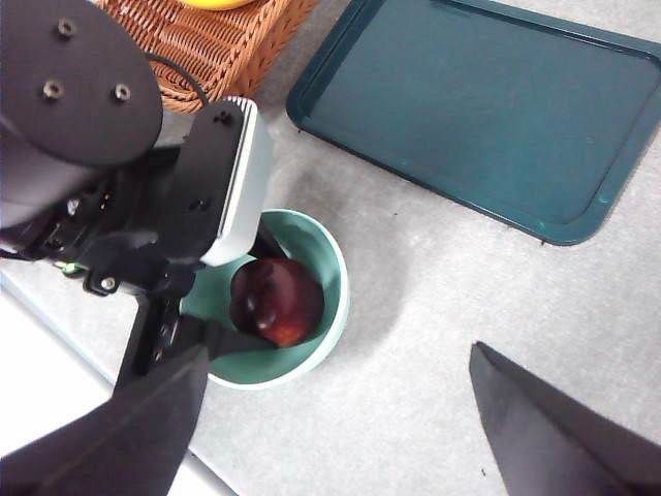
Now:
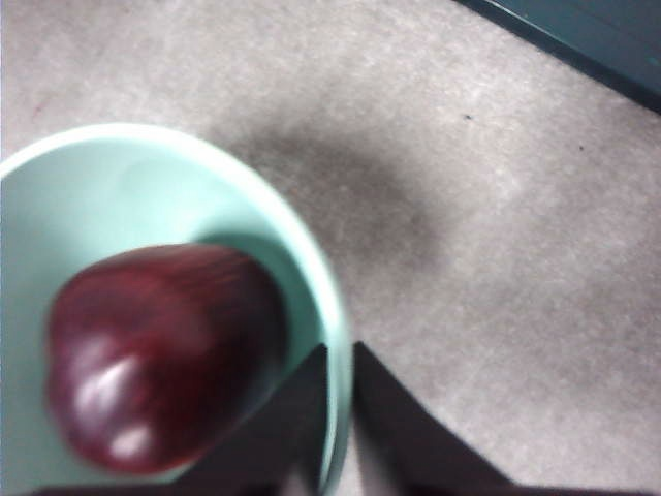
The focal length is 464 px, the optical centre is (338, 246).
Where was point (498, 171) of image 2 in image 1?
[408, 234]
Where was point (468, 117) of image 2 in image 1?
[396, 213]
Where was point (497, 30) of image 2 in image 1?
[405, 181]
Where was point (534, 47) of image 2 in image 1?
[420, 186]
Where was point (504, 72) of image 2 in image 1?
[409, 196]
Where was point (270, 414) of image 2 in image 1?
on the gripper
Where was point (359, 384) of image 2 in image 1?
on the gripper
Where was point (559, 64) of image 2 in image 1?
[429, 192]
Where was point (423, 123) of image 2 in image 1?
[378, 217]
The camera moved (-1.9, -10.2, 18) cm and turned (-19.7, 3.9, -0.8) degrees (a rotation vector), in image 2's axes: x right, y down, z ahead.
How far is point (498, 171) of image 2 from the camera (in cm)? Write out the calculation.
Same point in image 1: (408, 234)
Lens distortion: small
Without the rotation = (408, 234) rotated by (19.7, -3.9, 0.8) degrees = (381, 68)
Disparity in x = 381 − 498 = -117 px
Pixels from centre = 381 − 338 = 43 px
Depth = (focal length × move right − pixels from centre × move ahead) ÷ disparity = (464 × (-1.9) − 43 × 18) ÷ (-117) = (-881.6 − 774) ÷ (-117) = -1655.6 ÷ (-117) = 14.2 cm
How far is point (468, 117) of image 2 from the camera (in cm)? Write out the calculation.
Same point in image 1: (396, 213)
Lens distortion: small
Without the rotation = (396, 213) rotated by (19.7, -3.9, 0.8) degrees = (369, 43)
Disparity in x = 369 − 468 = -99 px
Pixels from centre = 369 − 338 = 31 px
Depth = (focal length × move right − pixels from centre × move ahead) ÷ disparity = (464 × (-1.9) − 31 × 18) ÷ (-99) = (-881.6 − 558) ÷ (-99) = -1439.6 ÷ (-99) = 14.5 cm
